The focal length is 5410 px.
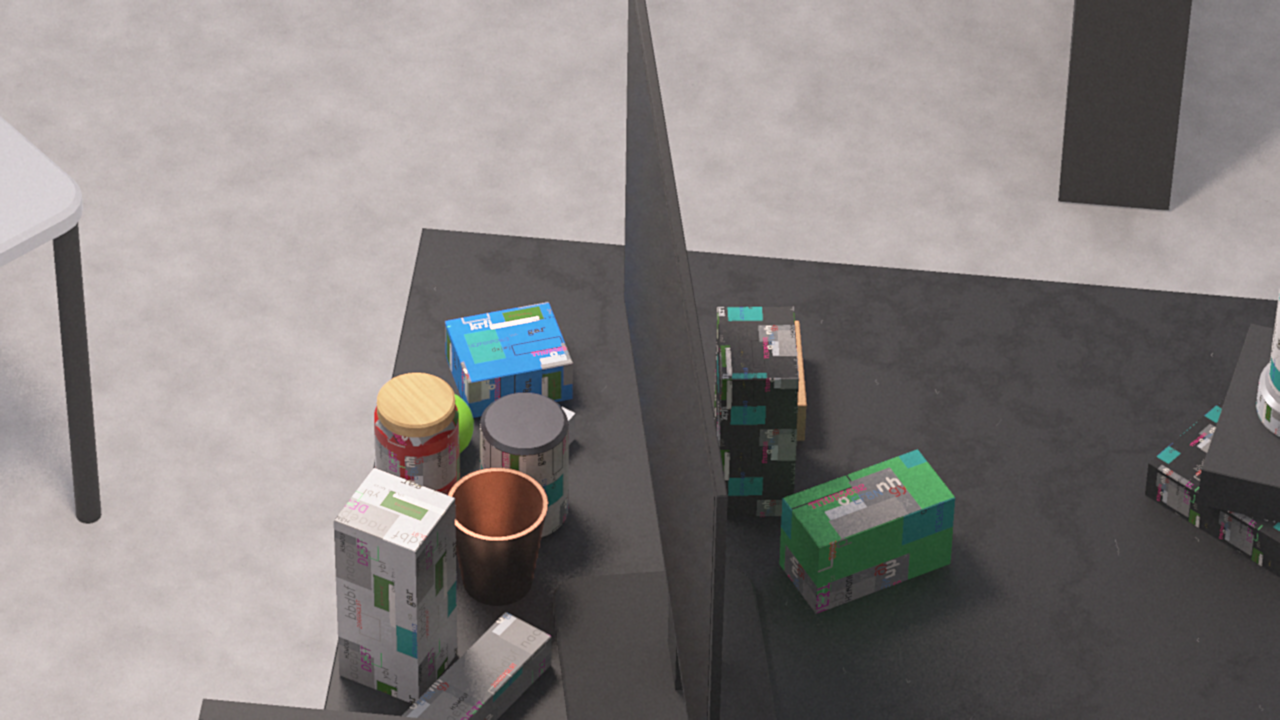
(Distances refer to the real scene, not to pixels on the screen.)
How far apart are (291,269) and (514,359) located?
147.0cm

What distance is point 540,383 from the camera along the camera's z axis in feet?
15.351

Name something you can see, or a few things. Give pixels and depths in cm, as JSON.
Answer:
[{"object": "box", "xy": [866, 531], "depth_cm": 448.3}, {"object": "can", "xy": [530, 447], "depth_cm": 450.5}]

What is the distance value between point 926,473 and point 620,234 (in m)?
1.670

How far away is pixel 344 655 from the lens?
4.445 meters

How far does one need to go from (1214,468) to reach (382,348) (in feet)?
5.500

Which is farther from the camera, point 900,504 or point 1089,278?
point 1089,278

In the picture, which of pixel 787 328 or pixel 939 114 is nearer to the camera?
pixel 787 328

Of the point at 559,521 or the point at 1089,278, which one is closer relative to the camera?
the point at 559,521

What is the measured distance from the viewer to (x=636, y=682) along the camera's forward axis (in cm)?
445.1

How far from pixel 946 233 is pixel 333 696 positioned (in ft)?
6.139

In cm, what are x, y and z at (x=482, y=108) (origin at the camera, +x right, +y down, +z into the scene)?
(-18.4, -29.4, 631.5)

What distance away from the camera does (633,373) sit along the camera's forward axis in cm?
472.8

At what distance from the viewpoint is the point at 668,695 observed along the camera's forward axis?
14.572 ft

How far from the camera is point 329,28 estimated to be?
641.4 centimetres

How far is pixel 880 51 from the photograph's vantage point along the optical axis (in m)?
6.397

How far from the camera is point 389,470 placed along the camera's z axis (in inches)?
177.83

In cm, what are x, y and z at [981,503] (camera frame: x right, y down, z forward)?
(29.2, 12.3, 461.9)
